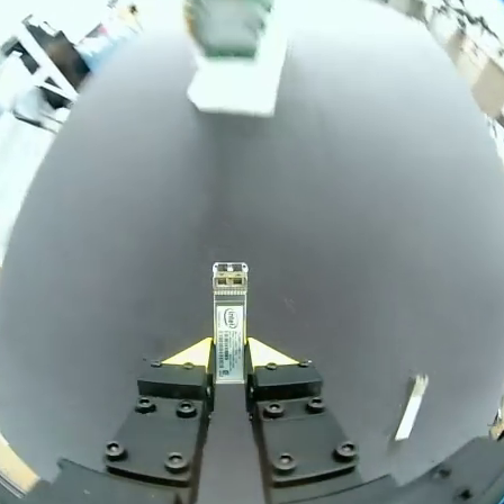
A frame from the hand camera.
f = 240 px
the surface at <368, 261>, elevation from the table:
0.0 centimetres
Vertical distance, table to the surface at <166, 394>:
8.0 centimetres
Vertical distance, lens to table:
16.4 centimetres
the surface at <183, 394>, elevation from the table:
8.0 centimetres
